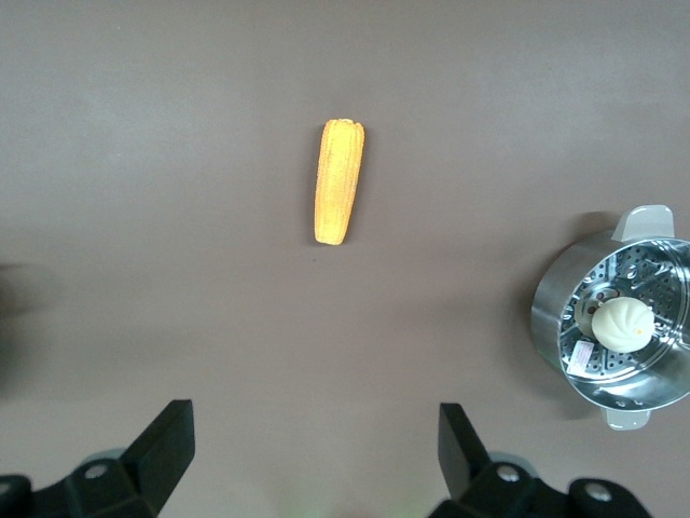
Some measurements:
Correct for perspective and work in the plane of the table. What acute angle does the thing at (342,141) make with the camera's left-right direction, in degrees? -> Roughly 81°.
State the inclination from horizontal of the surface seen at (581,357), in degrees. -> Roughly 5°.
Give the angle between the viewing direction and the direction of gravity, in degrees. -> Roughly 13°.
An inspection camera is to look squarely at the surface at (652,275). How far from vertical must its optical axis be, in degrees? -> Roughly 26°.
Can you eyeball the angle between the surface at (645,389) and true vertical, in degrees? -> Roughly 7°.
